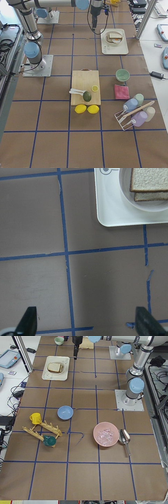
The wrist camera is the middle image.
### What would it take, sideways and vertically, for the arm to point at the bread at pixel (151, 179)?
20.0 centimeters to the right and 22.3 centimeters up to line up with the bread at pixel (151, 179).

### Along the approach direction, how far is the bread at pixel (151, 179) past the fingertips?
The bread at pixel (151, 179): 30.9 centimeters.

